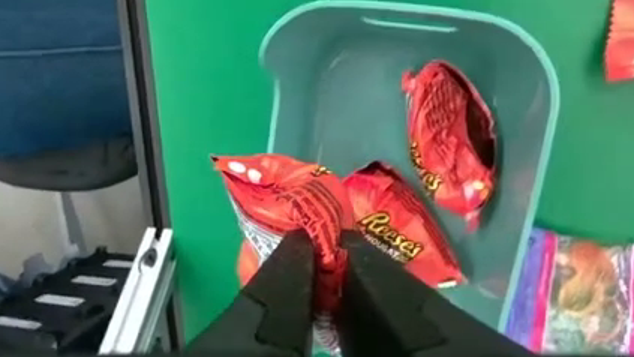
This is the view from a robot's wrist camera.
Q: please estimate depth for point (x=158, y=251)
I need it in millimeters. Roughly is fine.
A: 280 millimeters
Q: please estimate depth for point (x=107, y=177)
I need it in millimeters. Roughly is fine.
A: 549 millimeters
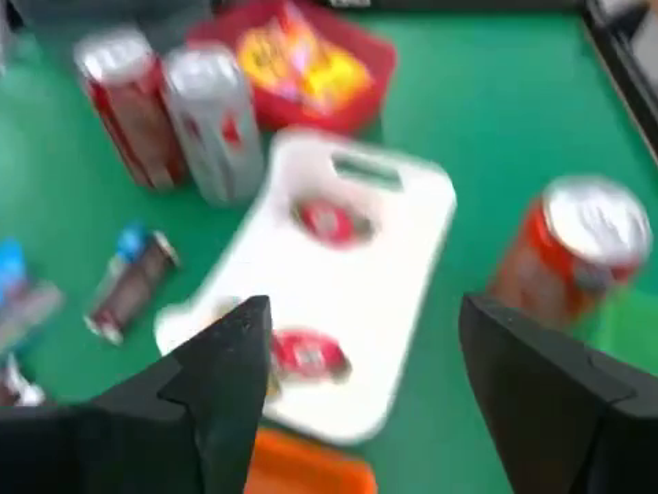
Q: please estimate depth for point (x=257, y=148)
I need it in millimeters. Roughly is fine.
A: 370 millimeters
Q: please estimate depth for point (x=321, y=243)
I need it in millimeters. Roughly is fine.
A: 376 millimeters
